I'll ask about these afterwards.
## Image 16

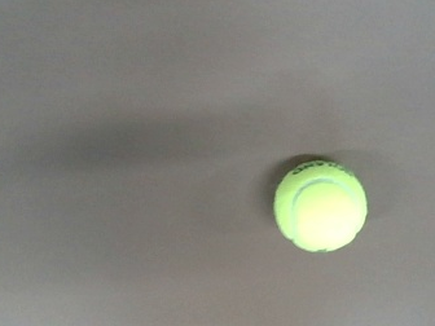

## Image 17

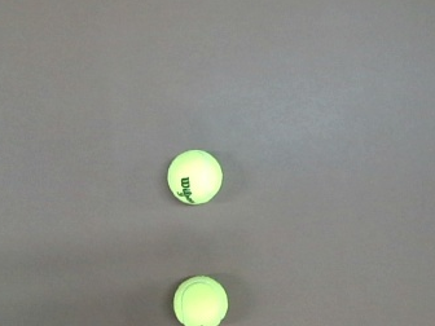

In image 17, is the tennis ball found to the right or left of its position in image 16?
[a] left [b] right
[a] left
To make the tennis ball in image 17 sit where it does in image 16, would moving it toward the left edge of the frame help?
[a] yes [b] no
[b] no
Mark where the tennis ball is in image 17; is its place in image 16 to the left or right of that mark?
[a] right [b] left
[a] right
